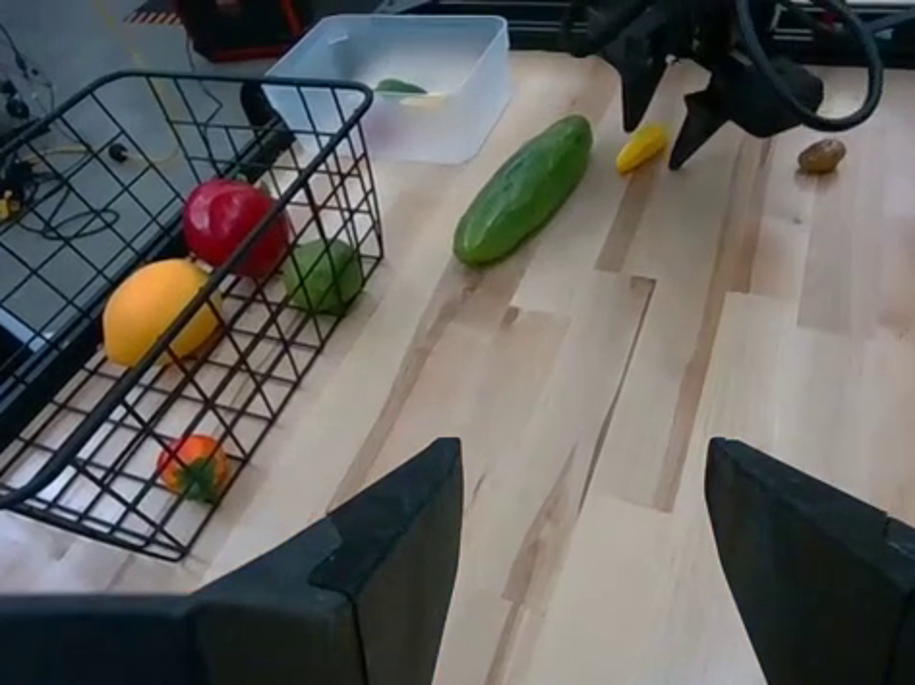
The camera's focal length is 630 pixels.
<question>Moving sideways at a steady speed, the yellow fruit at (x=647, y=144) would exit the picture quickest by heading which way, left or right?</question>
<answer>Right</answer>
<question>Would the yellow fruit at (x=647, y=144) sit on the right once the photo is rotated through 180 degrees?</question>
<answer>No</answer>
